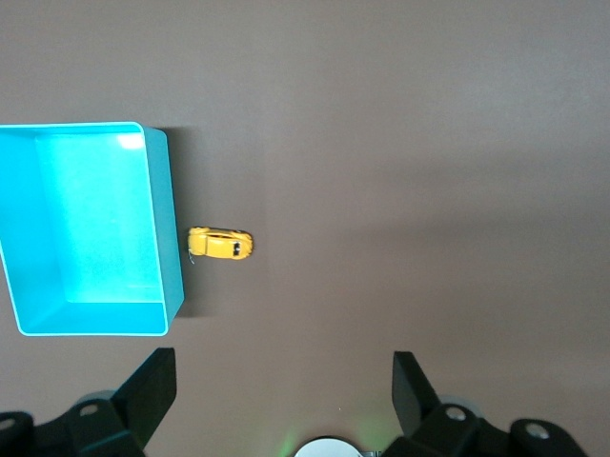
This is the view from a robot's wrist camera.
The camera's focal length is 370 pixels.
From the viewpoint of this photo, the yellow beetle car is 61.1 cm away.
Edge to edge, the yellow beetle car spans 4.9 cm.
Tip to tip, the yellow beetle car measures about 10.7 cm.
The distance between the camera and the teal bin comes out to 63.4 cm.
